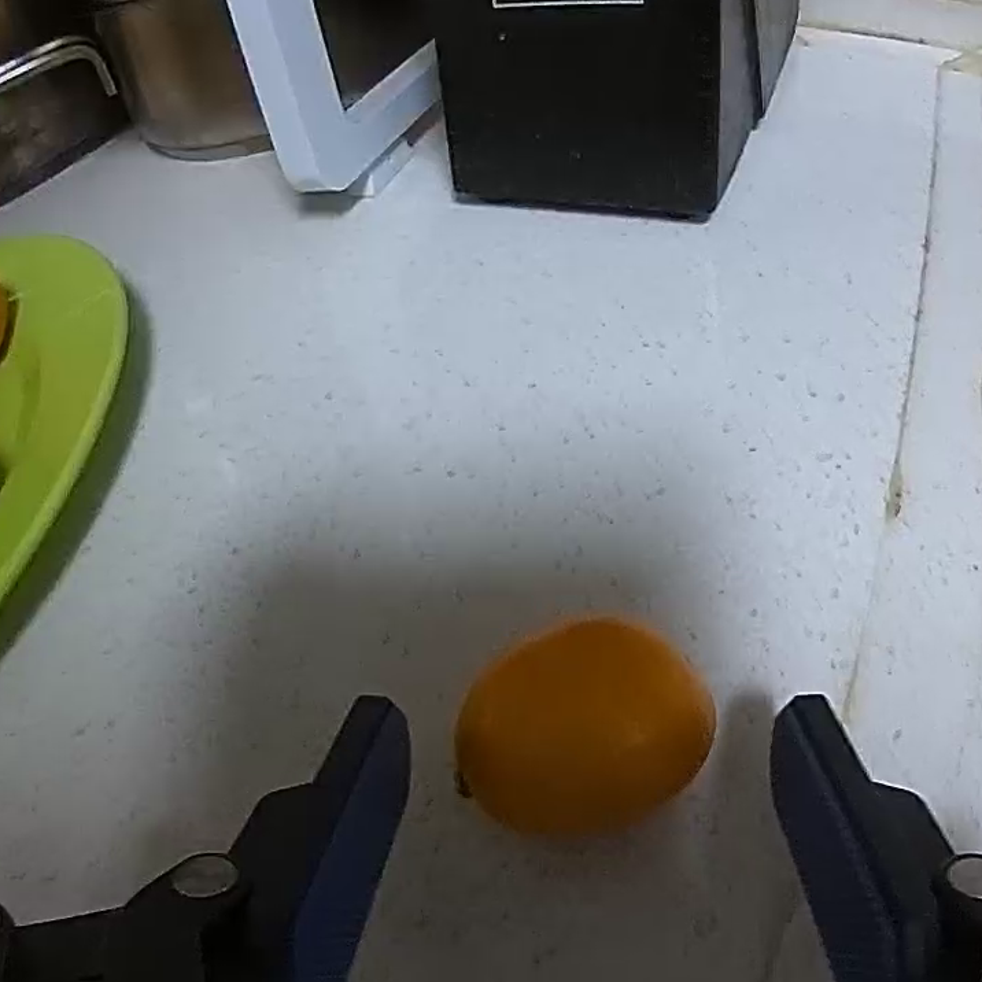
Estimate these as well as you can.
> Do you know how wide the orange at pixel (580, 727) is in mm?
Probably around 36 mm.
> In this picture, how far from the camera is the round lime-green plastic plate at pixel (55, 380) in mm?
Somewhere near 196 mm.
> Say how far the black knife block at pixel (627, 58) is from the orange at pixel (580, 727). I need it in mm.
Somewhere around 169 mm.
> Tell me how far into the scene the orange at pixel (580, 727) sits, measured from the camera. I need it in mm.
The camera is 111 mm from the orange at pixel (580, 727).
